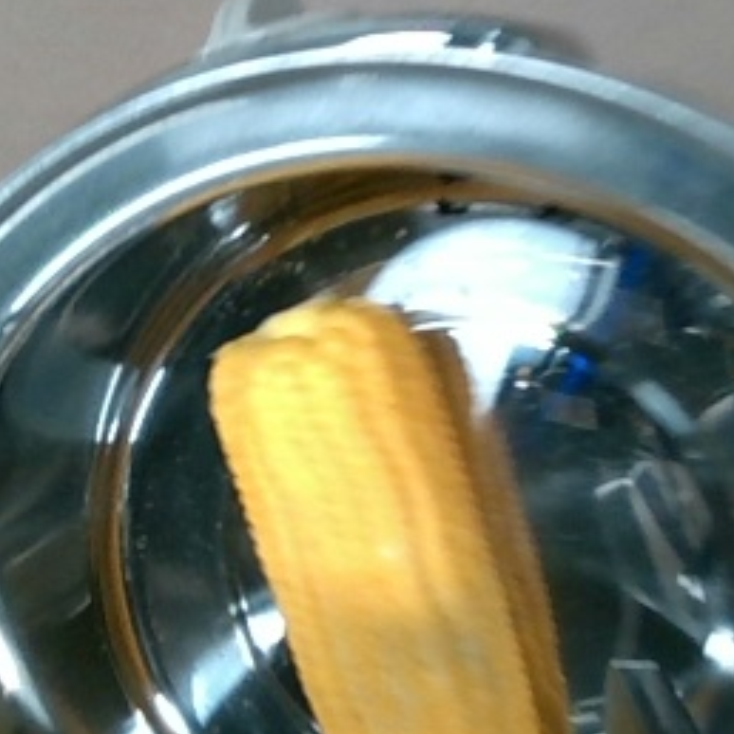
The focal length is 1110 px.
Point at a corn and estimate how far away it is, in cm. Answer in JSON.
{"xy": [391, 627], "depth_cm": 19.7}
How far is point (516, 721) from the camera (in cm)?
19.7
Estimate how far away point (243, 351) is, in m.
0.20
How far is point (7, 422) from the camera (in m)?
0.21
